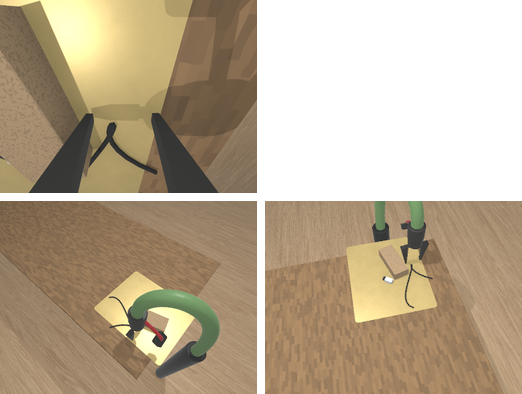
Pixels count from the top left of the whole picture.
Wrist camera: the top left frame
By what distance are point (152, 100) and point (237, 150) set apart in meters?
1.975

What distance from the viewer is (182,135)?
17.8 centimetres

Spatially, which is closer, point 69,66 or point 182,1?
point 182,1

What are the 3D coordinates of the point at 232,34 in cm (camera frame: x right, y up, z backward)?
(8.6, 5.2, -11.5)

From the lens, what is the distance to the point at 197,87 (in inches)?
5.52

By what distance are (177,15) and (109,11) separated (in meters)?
0.053

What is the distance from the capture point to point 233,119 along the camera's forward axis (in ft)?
0.541

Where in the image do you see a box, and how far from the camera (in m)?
(14, 90), 0.088 m

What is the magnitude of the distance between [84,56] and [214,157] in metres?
0.231

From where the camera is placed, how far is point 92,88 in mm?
135

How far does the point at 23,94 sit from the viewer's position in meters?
0.090

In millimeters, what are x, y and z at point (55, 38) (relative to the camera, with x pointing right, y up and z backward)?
(-62, 49, -109)

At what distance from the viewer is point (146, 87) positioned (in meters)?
0.137

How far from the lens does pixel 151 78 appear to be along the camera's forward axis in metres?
0.132

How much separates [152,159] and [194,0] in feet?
0.653

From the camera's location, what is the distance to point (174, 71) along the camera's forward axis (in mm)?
130
